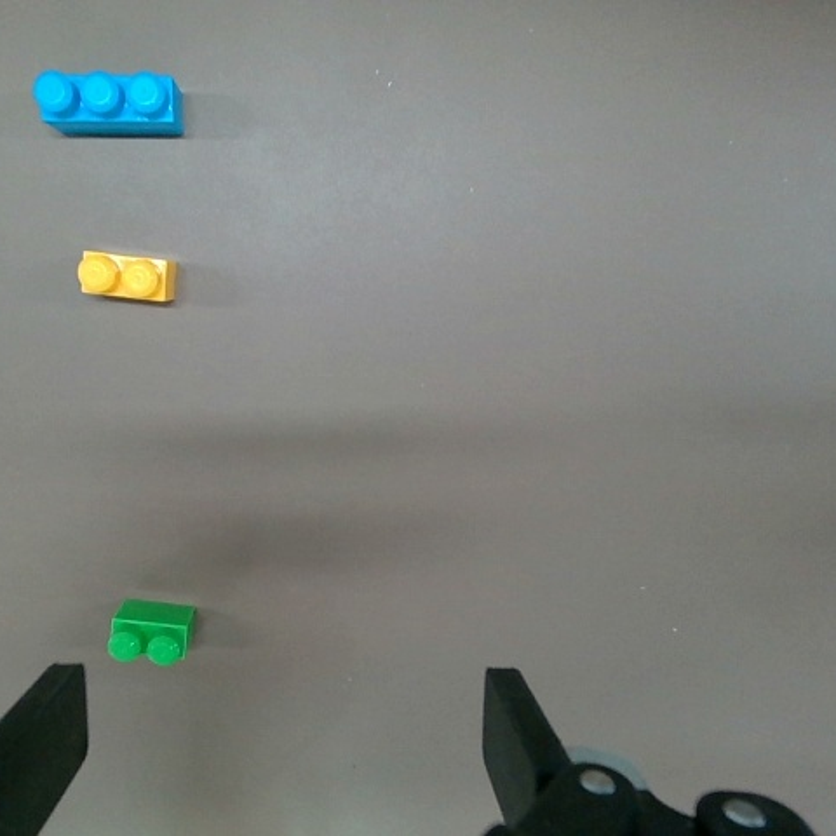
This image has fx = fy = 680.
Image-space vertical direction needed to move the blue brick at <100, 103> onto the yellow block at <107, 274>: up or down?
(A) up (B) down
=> (B)
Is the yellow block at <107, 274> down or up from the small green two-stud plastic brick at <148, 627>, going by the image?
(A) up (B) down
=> (A)
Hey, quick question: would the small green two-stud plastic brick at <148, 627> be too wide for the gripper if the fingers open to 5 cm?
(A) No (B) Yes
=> (B)
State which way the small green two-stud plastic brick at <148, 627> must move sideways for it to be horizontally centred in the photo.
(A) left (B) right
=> (B)
